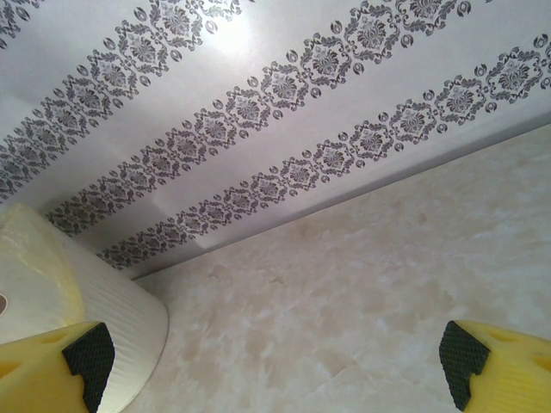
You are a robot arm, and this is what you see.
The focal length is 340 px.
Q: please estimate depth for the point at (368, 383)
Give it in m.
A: about 0.348 m
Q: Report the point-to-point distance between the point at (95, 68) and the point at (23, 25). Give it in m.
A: about 0.086 m
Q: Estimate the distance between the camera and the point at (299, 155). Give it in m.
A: about 0.507 m
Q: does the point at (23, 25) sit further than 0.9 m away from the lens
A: nope
